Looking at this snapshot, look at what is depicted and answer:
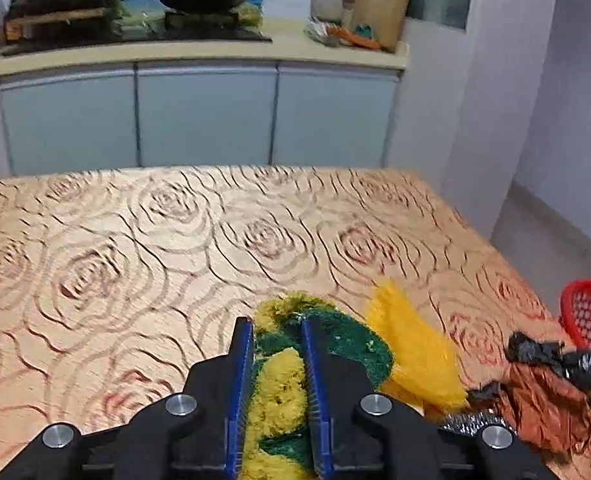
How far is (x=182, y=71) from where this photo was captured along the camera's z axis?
875 mm

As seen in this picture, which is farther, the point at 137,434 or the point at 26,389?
the point at 26,389

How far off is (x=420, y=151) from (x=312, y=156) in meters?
0.314

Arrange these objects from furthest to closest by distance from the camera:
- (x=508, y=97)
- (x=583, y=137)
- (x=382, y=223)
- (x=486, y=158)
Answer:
1. (x=583, y=137)
2. (x=486, y=158)
3. (x=508, y=97)
4. (x=382, y=223)

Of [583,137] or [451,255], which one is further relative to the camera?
[583,137]

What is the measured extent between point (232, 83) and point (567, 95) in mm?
1948

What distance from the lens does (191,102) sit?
0.927 m

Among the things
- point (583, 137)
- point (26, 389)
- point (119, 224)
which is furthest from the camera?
point (583, 137)

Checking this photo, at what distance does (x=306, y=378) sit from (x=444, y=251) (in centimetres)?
34.0

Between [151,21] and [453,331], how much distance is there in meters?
1.348

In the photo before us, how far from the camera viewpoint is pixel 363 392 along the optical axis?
8.3 centimetres

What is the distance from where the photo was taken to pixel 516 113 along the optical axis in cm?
95.6

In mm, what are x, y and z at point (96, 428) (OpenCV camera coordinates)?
(-116, 113, 193)

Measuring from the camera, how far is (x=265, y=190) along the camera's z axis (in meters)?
0.460

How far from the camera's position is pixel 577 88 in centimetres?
167.6

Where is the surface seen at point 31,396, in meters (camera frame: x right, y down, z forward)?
(-0.167, 0.102, 0.198)

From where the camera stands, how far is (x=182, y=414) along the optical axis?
0.071 m

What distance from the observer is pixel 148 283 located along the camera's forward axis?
30.6 centimetres

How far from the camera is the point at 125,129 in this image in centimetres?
90.2

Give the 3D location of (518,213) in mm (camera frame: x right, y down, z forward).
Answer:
(1327, -152, 2083)

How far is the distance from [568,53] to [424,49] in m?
1.486

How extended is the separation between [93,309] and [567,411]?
34.4 cm
